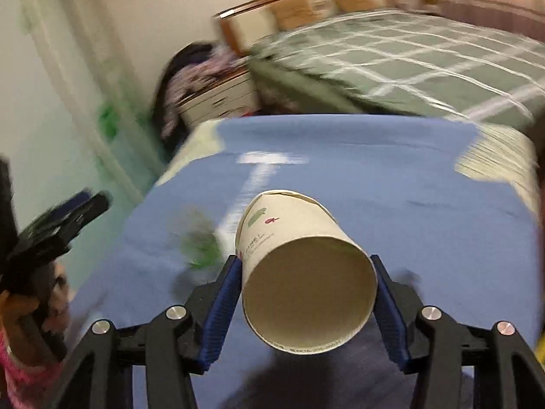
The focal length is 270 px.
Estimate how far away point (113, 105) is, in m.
1.236
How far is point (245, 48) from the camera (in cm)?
208.6
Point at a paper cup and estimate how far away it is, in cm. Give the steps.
Pixel: (305, 276)
Edges: (242, 278), (371, 262)
Span in the image = sqrt((371 - 242)**2 + (278 - 262)**2) = 130 px
Physical span ~ 4.9 cm
Depth = focal length * physical span / span in the image = 270 * 4.9 / 130 = 10.2 cm
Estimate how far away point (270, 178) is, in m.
0.402
